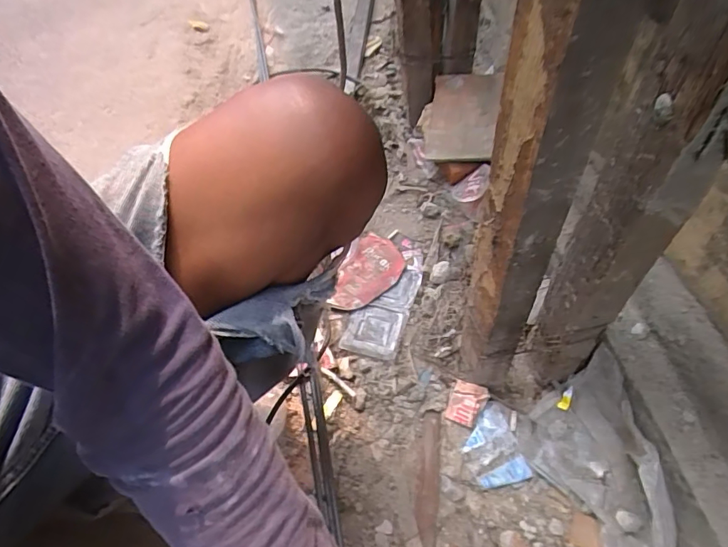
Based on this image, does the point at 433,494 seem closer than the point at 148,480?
No

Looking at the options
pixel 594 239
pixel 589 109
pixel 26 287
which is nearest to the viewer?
pixel 26 287

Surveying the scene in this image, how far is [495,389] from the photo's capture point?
0.64m

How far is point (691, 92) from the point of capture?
312 millimetres

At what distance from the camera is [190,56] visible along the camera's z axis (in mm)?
1150

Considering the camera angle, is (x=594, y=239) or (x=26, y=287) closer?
(x=26, y=287)

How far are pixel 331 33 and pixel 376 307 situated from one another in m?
0.76

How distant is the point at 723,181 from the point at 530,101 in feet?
0.92

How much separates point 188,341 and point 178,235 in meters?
0.09

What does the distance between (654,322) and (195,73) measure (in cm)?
102.7

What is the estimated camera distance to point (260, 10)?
131.3 centimetres

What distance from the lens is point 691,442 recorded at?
493 mm

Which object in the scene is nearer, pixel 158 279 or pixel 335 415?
pixel 158 279

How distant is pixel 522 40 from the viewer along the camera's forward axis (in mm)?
296

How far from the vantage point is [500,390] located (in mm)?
640

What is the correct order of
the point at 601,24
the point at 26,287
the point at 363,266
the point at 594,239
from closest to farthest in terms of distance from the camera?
the point at 26,287, the point at 601,24, the point at 594,239, the point at 363,266

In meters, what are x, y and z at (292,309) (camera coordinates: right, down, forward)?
(-0.054, 0.027, 0.369)

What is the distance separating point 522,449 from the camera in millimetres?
592

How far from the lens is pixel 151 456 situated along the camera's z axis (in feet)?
0.87

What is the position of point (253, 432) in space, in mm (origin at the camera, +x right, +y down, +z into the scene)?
(-65, 93, 286)

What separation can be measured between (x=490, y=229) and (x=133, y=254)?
11.44 inches

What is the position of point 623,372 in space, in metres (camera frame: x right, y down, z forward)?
(0.292, 0.112, 0.550)
